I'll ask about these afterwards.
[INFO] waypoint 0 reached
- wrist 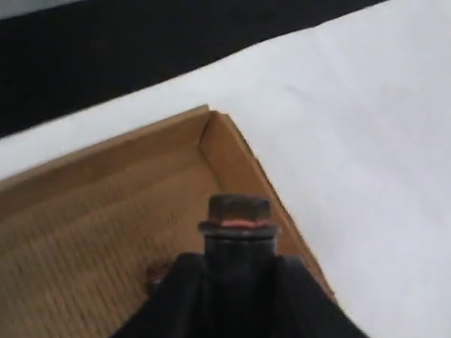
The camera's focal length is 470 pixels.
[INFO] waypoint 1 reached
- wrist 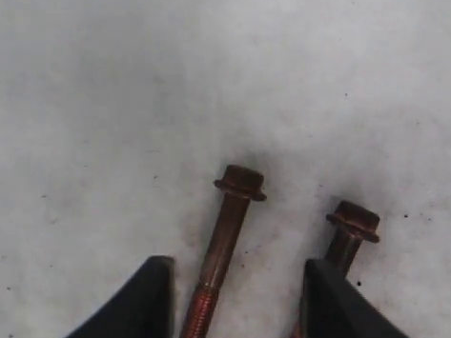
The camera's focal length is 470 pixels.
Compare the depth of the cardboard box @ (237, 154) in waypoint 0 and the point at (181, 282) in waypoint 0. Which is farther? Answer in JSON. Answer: {"estimate": "cardboard box @ (237, 154) in waypoint 0"}
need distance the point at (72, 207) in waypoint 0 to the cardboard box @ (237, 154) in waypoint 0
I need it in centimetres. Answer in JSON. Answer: {"estimate_cm": 9.8}
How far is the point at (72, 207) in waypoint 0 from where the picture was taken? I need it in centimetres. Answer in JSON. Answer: {"estimate_cm": 26.6}
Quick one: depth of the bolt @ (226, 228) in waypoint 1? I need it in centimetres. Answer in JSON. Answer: {"estimate_cm": 17.3}
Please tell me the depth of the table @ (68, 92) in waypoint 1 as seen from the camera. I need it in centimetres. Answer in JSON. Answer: {"estimate_cm": 18.2}
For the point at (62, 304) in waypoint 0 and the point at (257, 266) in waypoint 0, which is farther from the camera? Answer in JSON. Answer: {"estimate": "point at (62, 304) in waypoint 0"}
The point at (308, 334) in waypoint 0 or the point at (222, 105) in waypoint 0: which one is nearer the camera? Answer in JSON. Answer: {"estimate": "point at (308, 334) in waypoint 0"}
